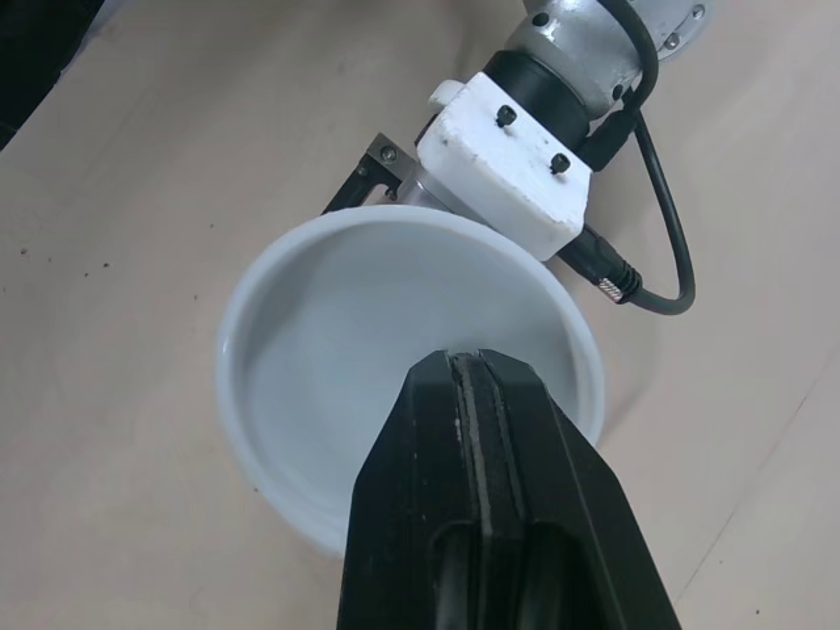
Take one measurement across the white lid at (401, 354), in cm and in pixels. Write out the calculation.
Actual size ≈ 6.2 cm
Edges: (226, 431), (560, 286)
Apparent size = √((560 − 226)² + (431 − 286)²) = 364 px
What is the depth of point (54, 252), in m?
0.220
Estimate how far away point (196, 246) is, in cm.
22.9
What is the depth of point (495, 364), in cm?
8.8
